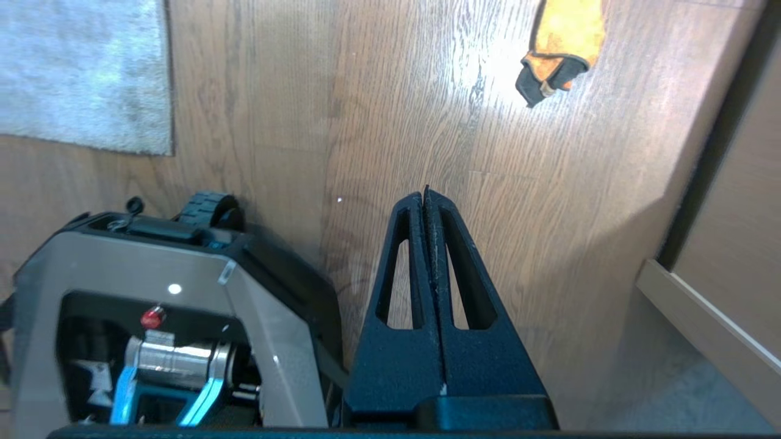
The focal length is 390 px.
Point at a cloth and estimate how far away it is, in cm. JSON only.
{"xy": [562, 57], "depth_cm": 58.0}
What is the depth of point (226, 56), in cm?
64.7
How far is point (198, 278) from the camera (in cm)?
51.4
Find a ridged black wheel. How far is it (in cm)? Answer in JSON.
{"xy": [212, 211], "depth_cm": 63.3}
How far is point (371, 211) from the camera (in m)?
0.731
